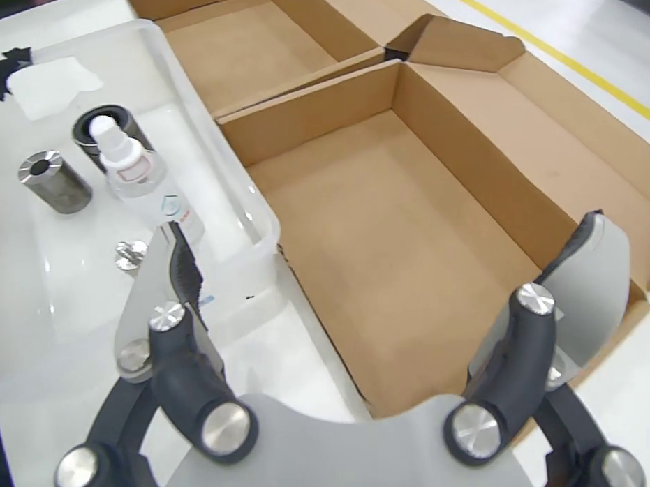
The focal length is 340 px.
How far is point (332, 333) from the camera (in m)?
0.274
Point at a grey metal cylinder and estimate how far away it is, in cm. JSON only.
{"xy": [54, 181], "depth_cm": 28.4}
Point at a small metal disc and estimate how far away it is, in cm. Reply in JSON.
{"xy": [129, 253], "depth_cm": 24.8}
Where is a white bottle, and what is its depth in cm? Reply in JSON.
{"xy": [141, 169], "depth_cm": 22.6}
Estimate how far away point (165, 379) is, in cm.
6.9
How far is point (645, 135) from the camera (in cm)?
140.9
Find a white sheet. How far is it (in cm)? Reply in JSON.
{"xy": [54, 88], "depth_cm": 32.0}
